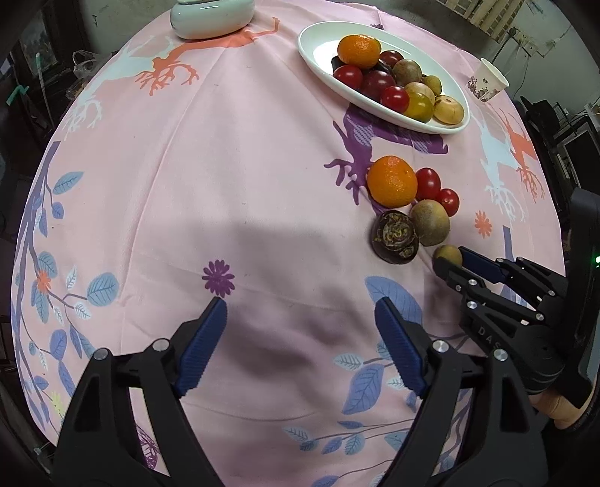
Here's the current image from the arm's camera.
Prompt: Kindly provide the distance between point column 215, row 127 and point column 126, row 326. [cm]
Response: ~19.3 centimeters

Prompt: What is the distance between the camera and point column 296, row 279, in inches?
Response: ~6.7 inches

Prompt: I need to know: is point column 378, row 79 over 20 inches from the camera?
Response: No

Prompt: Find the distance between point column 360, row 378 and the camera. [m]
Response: ~0.155 meters

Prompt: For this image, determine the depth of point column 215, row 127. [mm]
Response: ~190 millimeters

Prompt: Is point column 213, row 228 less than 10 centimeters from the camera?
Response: No

